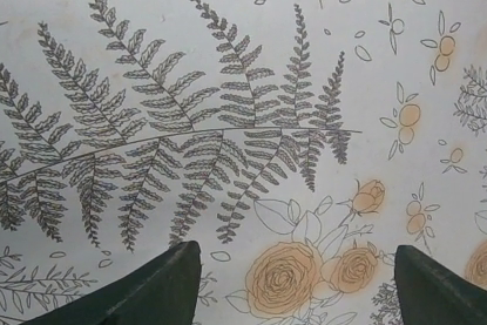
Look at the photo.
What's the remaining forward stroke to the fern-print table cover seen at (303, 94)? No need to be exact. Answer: 7cm.
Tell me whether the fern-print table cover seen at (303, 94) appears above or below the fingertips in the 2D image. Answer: Above.
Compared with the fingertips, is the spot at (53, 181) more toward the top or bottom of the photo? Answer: Top.
